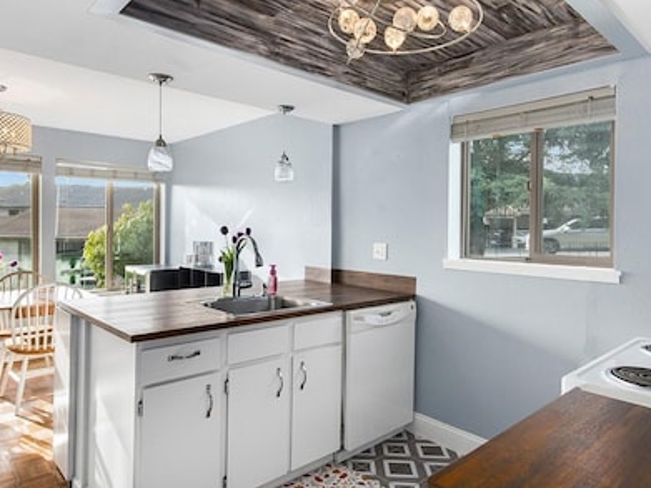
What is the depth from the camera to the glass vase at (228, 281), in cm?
279.3
